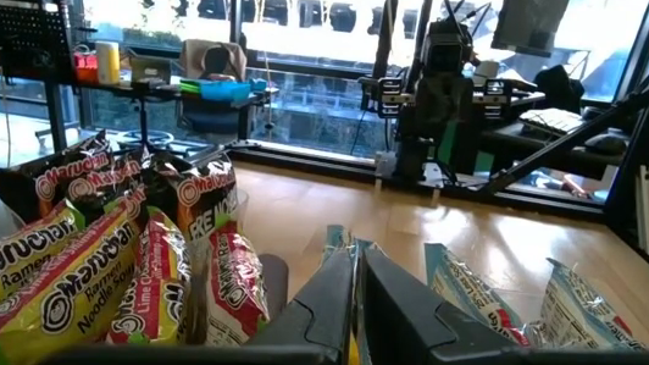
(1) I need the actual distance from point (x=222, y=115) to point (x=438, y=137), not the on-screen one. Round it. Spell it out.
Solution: Two hundred twenty centimetres
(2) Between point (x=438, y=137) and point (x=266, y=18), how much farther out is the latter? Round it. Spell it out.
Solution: Two hundred sixty-eight centimetres
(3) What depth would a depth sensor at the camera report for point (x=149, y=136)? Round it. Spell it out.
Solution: Three hundred fifty-three centimetres
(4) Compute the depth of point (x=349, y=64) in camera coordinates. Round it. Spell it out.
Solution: Three hundred forty centimetres
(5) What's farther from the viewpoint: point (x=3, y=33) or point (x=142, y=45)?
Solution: Point (x=142, y=45)
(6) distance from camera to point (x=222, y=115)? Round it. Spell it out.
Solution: Two hundred sixty-nine centimetres
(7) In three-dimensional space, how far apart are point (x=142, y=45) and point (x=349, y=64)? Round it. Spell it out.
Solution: One hundred eighty-three centimetres
